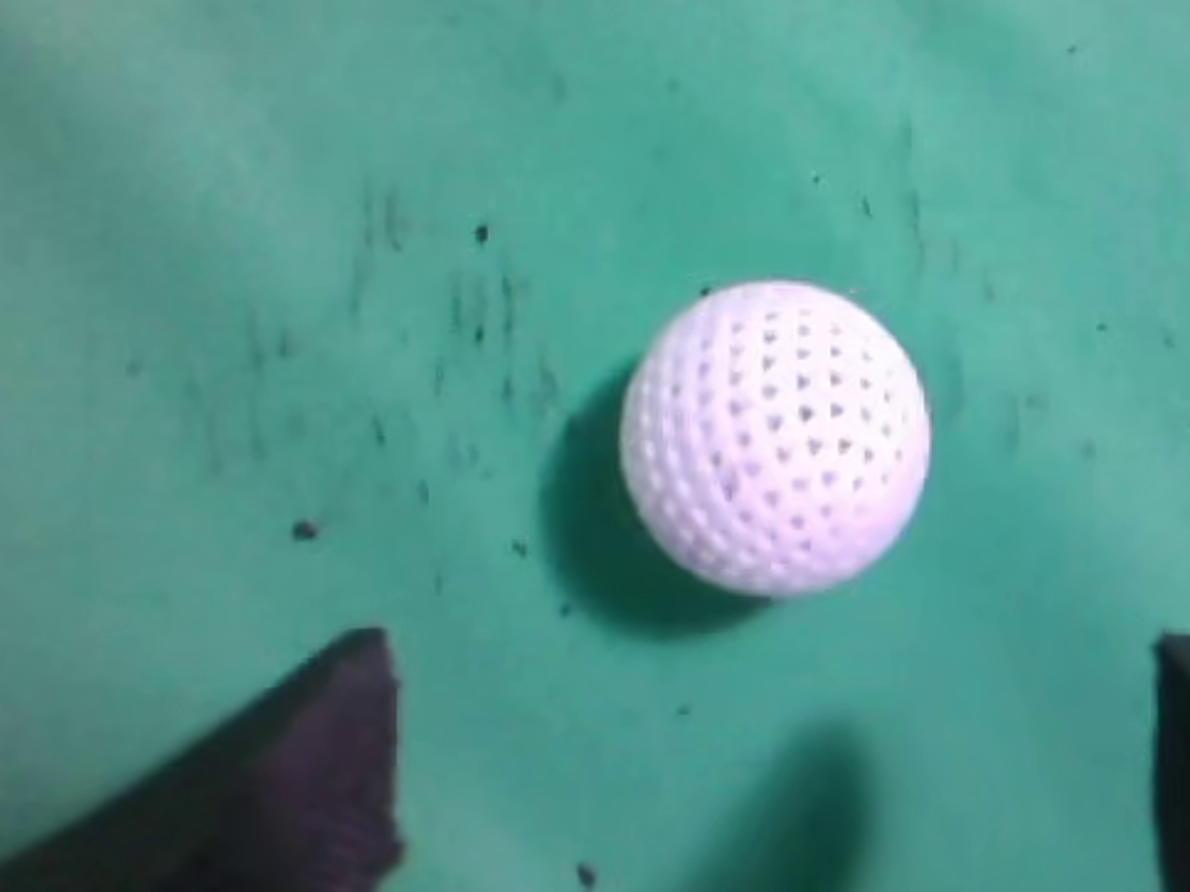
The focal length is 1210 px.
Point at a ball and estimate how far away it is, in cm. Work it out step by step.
Position in the image: (774, 405)
Edges: (776, 282), (776, 595)
Span in the image = 595 − 282 = 313 px
Real span ≈ 3.9 cm
Distance from the camera = focal length × real span / span in the image = 1210 × 3.9 / 313 = 15.1 cm
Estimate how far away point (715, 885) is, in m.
0.185
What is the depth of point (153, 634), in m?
0.179
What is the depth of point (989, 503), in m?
0.182
